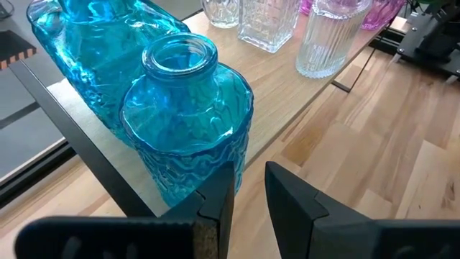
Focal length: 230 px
Should the arm shift up or down, in the image from its camera, to be aimed at the big teal vase at (185, 114)?
a) down
b) up
Answer:
b) up
lateral/vertical alignment correction for the ribbed pink vase at (381, 11)
a) left 16.9 cm, up 9.6 cm
b) left 16.9 cm, down 9.6 cm
c) right 16.9 cm, up 9.6 cm
d) right 16.9 cm, down 9.6 cm
Answer:
c) right 16.9 cm, up 9.6 cm
Left or right: where is the big teal vase at (185, 114) relative to the jaws?
a) right
b) left
Answer:
b) left
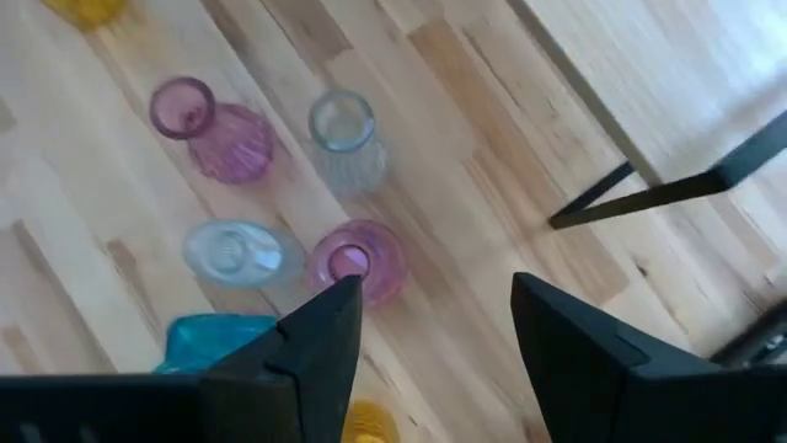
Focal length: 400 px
Should the arm shift up or down, in the image from its camera, to be aimed at the pink vase at (228, 133)?
a) up
b) down
Answer:
a) up
Left or right: where is the pink vase at (228, 133) relative to the jaws?
a) right
b) left
Answer:
b) left
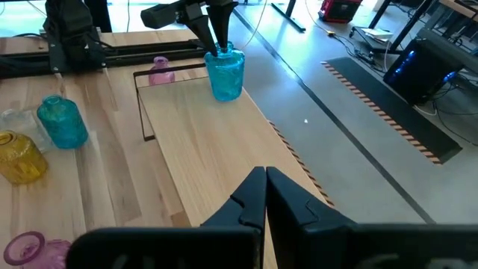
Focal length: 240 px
Left or right: where is the pink vase at (161, 78) relative to the jaws?
a) right
b) left
Answer:
b) left
